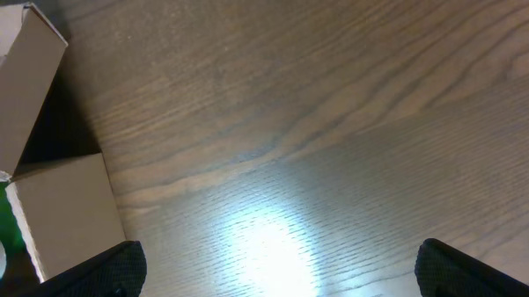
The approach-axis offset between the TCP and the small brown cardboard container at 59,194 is 5 inches.
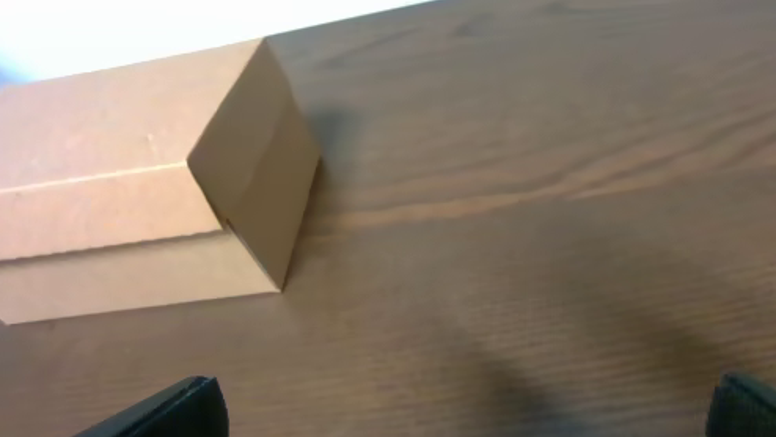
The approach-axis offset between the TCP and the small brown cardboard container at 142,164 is 6 inches.
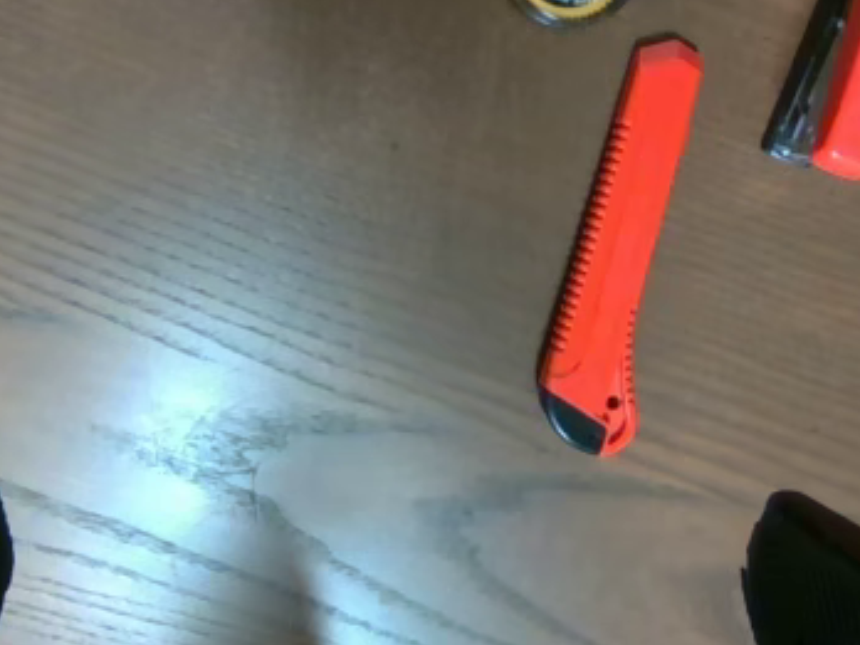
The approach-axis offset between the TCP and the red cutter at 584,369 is 6 inches.
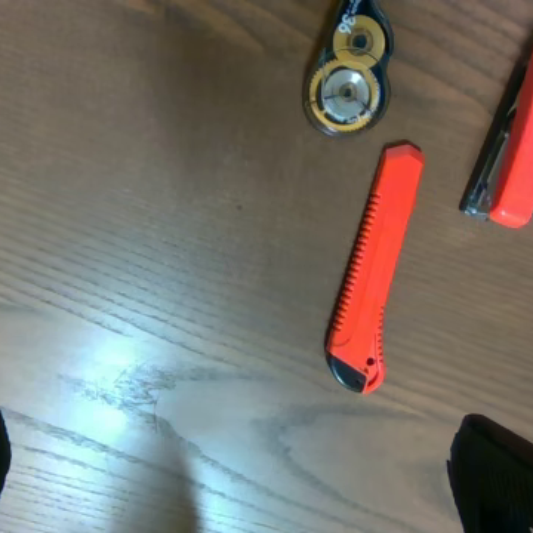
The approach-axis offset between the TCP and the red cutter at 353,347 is 6 inches.
